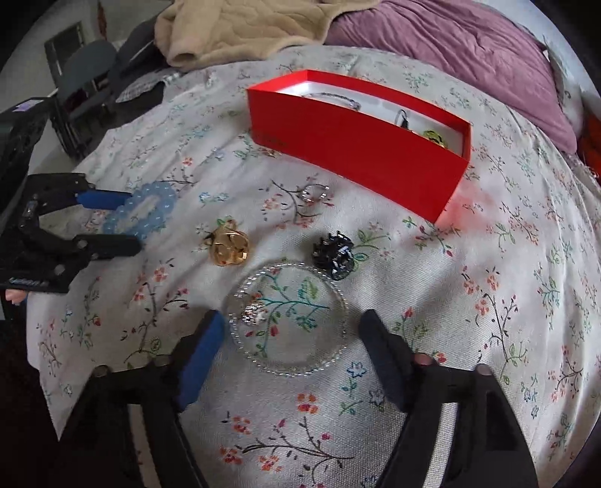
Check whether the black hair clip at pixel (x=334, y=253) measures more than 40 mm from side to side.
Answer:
nope
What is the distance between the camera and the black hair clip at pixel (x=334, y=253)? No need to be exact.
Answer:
roughly 12 cm
